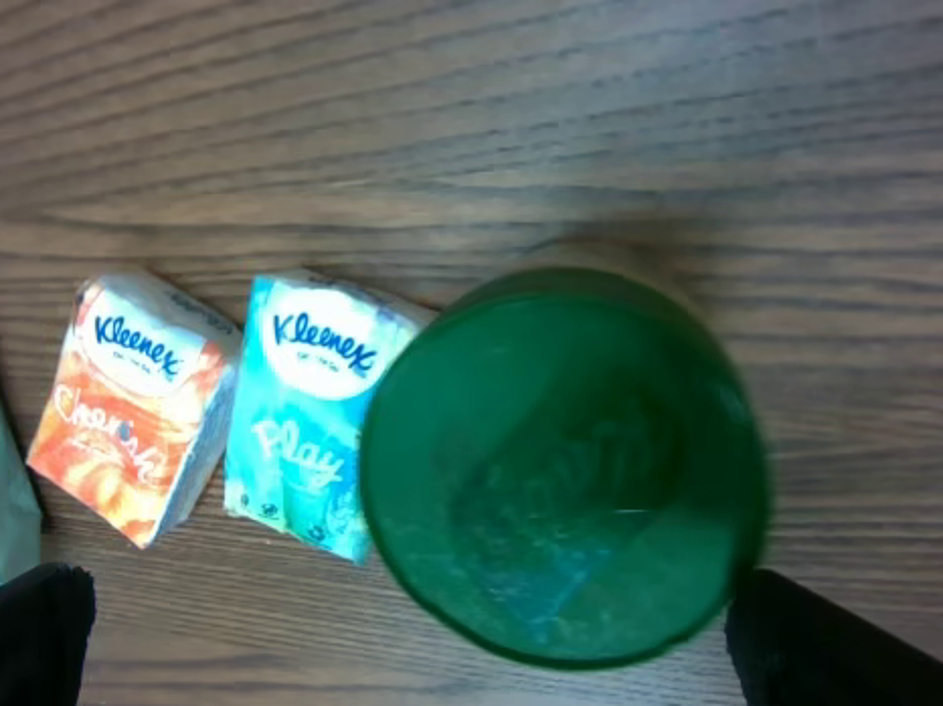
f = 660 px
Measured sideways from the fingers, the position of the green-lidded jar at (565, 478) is 2.2 cm to the right.
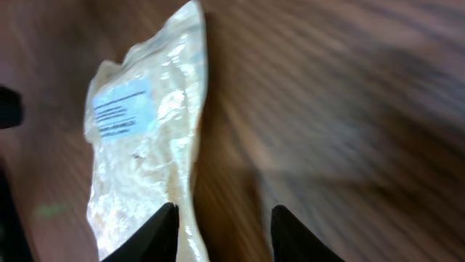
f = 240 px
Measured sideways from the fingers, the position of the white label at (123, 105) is 7.0 cm to the left.
